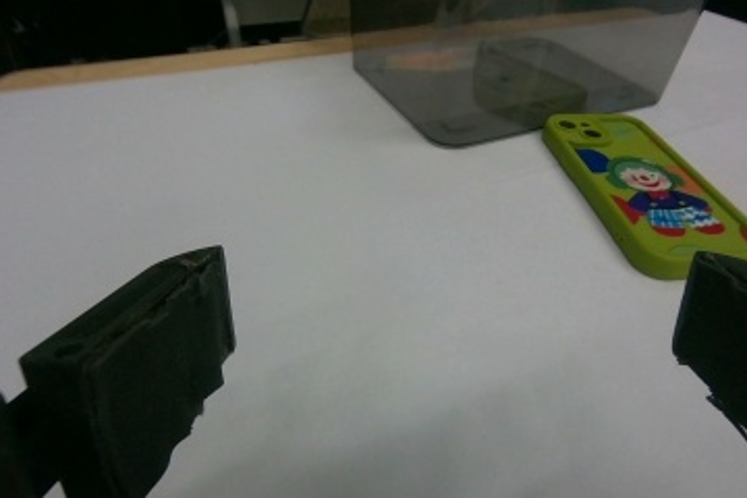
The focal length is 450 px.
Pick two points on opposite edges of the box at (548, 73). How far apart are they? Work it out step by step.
Physical size ≈ 25.0 cm
Opposite edges: (360, 73), (671, 73)
Size in pixels = 671 - 360 = 311 px
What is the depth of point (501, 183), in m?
0.279
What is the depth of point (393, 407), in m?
0.167
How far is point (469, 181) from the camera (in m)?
0.279
